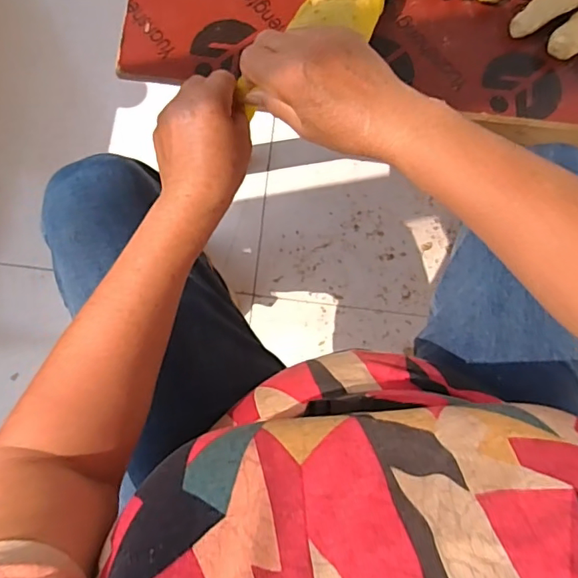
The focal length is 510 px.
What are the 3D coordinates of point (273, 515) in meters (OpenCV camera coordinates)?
(-0.008, 0.098, 0.235)

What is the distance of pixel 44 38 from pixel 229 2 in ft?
2.236

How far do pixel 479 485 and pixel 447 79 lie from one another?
359 millimetres

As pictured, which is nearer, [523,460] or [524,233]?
[523,460]

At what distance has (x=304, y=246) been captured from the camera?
3.036ft

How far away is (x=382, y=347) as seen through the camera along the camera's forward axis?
0.914 meters

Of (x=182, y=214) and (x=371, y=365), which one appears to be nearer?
(x=182, y=214)

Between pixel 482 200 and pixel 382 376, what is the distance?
6.43 inches

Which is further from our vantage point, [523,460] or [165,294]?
[165,294]

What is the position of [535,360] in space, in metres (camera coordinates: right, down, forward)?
(0.209, 0.058, 0.462)

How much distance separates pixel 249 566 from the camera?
213 mm

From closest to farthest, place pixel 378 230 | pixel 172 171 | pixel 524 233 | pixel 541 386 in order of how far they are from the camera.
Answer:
pixel 524 233, pixel 172 171, pixel 541 386, pixel 378 230

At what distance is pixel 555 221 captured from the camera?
305 mm

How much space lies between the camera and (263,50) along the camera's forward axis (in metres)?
0.342

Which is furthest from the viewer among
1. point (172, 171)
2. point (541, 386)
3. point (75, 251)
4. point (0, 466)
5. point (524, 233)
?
point (541, 386)

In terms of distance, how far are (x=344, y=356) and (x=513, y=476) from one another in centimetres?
20.4

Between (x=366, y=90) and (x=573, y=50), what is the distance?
25.9 centimetres

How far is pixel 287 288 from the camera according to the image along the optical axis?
913 mm

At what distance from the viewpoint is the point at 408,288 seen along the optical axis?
0.938 metres

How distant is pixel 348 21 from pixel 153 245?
24.9 centimetres

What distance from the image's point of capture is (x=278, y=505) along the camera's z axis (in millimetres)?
240

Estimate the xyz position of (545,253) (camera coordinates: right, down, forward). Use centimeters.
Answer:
(15.1, -2.3, 31.5)

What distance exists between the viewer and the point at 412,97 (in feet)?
1.069
